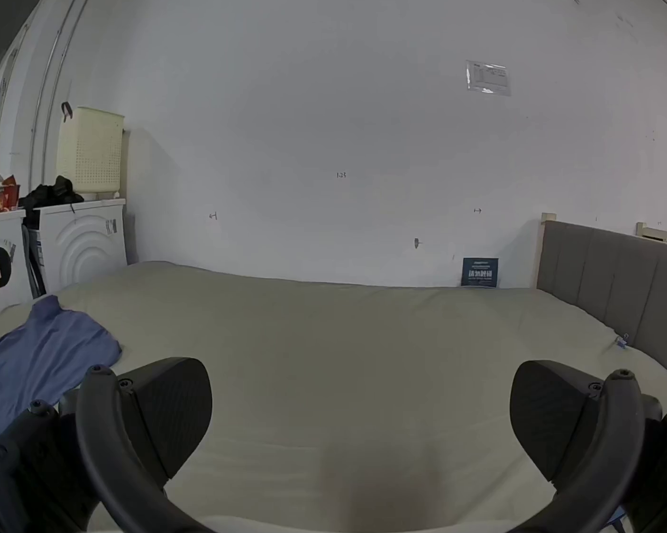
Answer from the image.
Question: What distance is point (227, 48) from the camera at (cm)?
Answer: 101.7 centimetres.

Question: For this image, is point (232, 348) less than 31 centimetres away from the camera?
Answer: No.

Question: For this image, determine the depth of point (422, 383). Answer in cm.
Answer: 50.3 centimetres.

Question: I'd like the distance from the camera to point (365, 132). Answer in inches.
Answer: 41.0 inches.

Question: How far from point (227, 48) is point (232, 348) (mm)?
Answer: 1402 millimetres.

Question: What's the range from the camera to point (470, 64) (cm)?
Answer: 87.1 centimetres.

